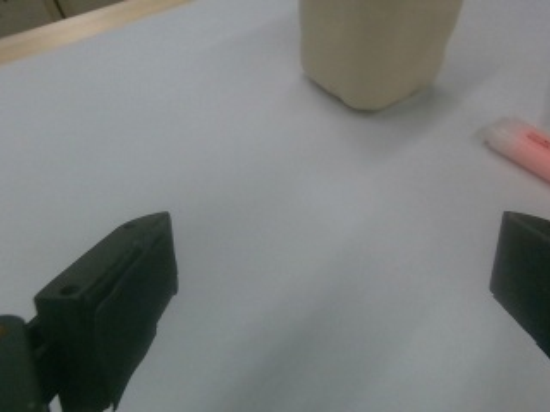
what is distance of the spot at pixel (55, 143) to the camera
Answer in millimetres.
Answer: Roughly 248 millimetres from the viewpoint.
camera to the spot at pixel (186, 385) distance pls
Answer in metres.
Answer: The camera is 0.151 metres from the spot at pixel (186, 385).
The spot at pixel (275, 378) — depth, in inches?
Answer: Its depth is about 5.9 inches.
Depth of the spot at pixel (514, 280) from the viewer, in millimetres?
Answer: Depth: 83 millimetres.
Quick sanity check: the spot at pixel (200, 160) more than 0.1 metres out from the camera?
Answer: yes
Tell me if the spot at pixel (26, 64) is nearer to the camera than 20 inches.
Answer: yes
